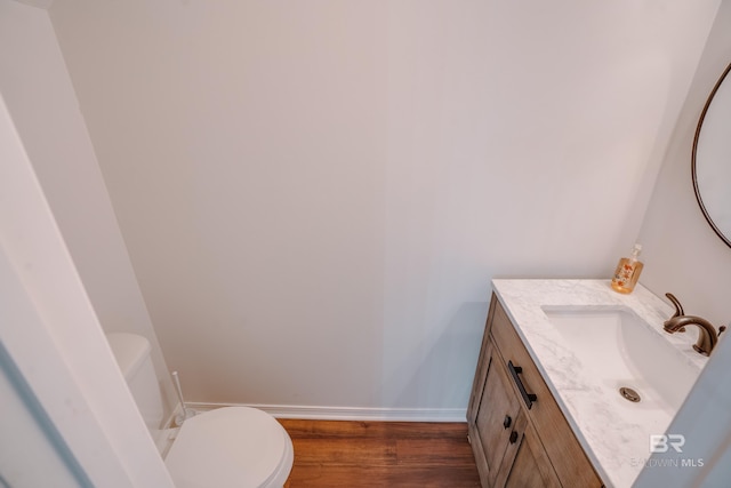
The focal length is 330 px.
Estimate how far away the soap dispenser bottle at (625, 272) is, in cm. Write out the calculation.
Edges: (638, 244), (618, 293)
Real size ≈ 19.7 cm
Size in pixels = √((638 - 618)² + (293 - 244)²) = 53 px
Depth = focal length · real size / size in pixels = 330 · 19.7 / 53 = 122.7 cm
